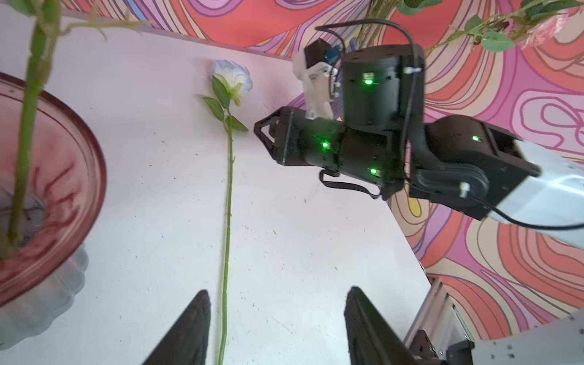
| camera range gap the point at <558, 249> over the pink vase @ <91, 162> (cm) | 45.8 |
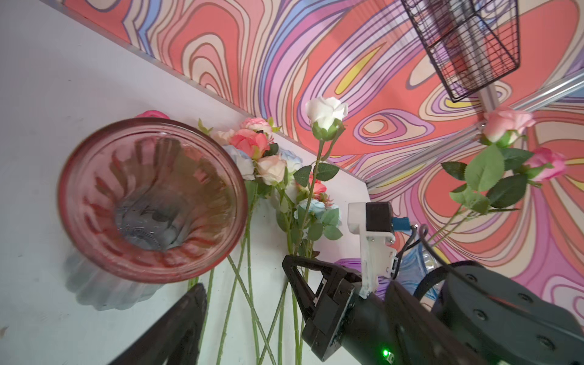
| camera range gap the point at <509, 151> over the empty pink-tinted vase @ <95, 177> (cm) | 20.7 |
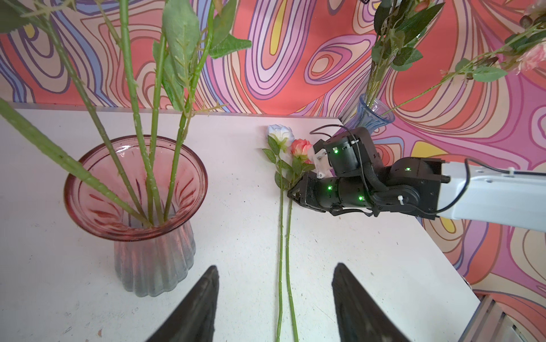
| camera range gap the point at <498, 259> over the point at <105, 63> (cm) | 11.8 |
